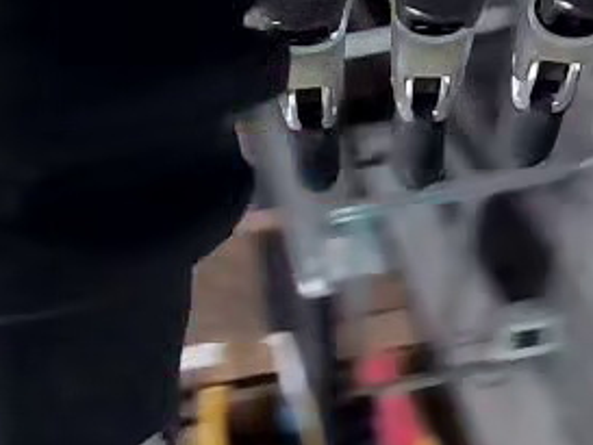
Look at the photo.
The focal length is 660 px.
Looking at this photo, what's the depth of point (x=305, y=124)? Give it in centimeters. About 12.3 centimeters.
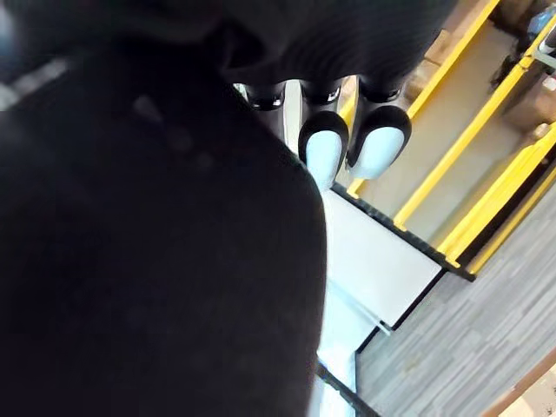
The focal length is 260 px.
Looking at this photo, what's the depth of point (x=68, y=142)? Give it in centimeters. About 3.9 centimeters.
